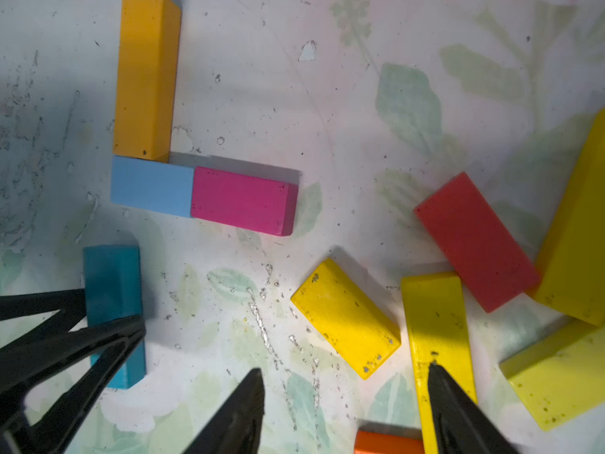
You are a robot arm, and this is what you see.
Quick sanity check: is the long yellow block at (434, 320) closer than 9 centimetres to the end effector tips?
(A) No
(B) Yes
B

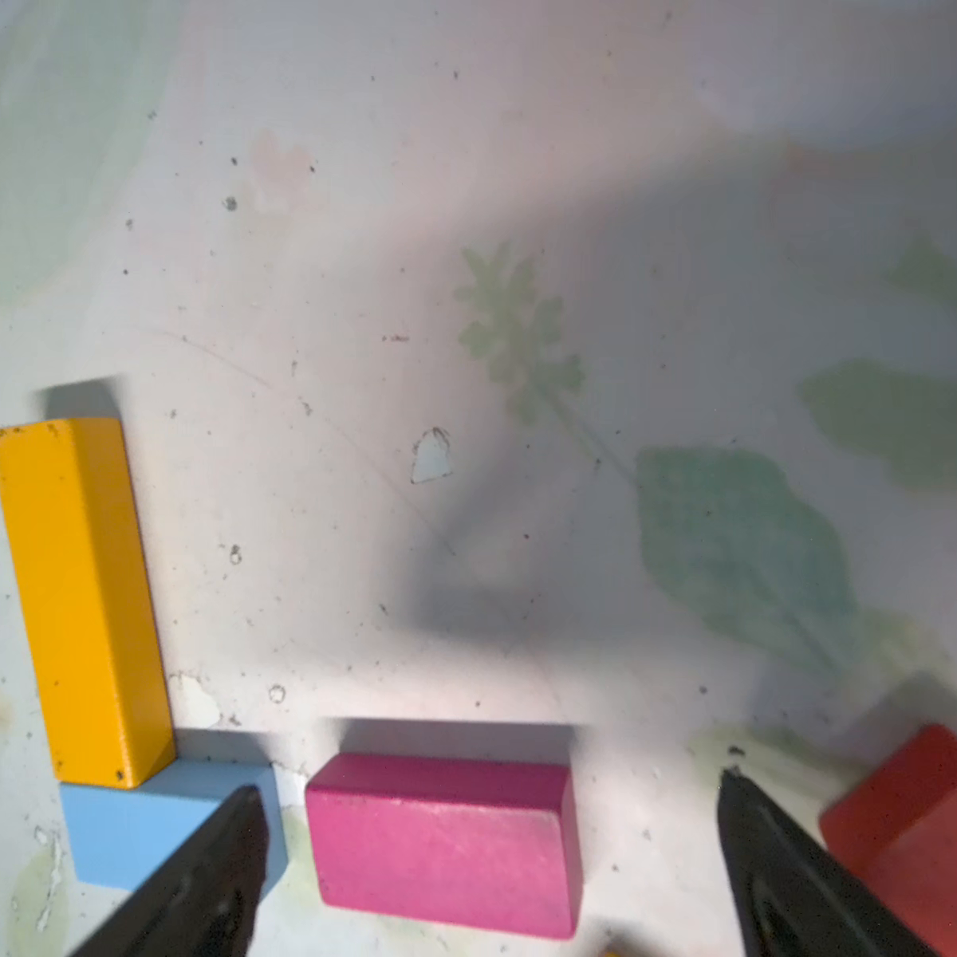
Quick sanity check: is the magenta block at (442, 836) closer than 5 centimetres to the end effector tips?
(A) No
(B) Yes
B

